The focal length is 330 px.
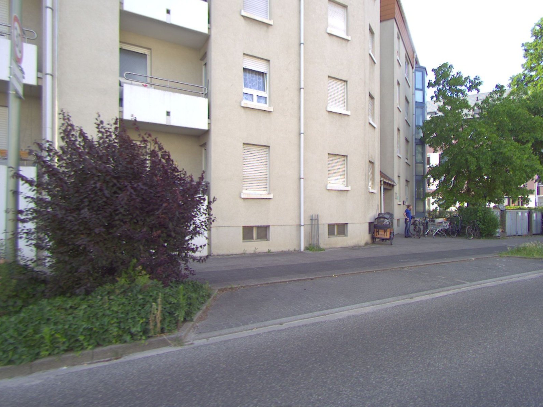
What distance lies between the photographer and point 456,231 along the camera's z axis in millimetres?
17800

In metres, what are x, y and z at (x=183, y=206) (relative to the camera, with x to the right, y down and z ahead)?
(-1.29, 0.04, 4.95)

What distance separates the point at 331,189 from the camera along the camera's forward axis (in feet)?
40.4

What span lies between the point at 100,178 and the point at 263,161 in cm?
694

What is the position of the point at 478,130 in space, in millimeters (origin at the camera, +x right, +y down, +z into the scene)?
(12216, -4154, 19170)

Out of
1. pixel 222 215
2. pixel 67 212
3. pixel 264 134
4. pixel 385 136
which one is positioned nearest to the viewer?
pixel 67 212

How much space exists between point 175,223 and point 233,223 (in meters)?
5.46

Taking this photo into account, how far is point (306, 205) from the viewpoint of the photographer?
11779 mm

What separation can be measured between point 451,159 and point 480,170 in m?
1.78

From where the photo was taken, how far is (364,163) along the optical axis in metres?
13.5

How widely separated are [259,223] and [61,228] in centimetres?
719

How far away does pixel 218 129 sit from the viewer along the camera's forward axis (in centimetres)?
1020

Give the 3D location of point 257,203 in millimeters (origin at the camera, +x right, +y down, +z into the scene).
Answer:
(-431, -4, 10833)

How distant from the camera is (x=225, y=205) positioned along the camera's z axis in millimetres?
10280

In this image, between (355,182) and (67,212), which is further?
(355,182)

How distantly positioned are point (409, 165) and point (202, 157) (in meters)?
18.9

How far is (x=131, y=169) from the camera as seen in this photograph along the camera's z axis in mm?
4943

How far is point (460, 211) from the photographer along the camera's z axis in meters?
19.0

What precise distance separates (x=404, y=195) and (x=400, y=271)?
1717cm

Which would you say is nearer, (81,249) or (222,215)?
(81,249)

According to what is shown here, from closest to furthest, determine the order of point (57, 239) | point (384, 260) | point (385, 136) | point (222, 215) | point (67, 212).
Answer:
point (67, 212) → point (57, 239) → point (384, 260) → point (222, 215) → point (385, 136)

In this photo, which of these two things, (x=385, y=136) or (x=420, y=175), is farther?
(x=420, y=175)

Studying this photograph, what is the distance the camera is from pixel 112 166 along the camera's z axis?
4677mm
